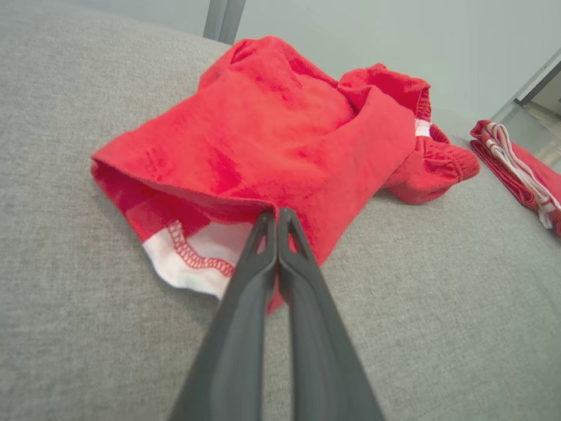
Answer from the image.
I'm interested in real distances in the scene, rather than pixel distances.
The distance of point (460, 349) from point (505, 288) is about nine centimetres.
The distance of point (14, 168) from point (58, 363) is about eight centimetres.
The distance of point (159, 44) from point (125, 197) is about seventeen centimetres.
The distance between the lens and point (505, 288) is twenty-one centimetres.
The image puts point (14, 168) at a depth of eleven centimetres.
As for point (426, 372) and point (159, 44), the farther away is point (159, 44).
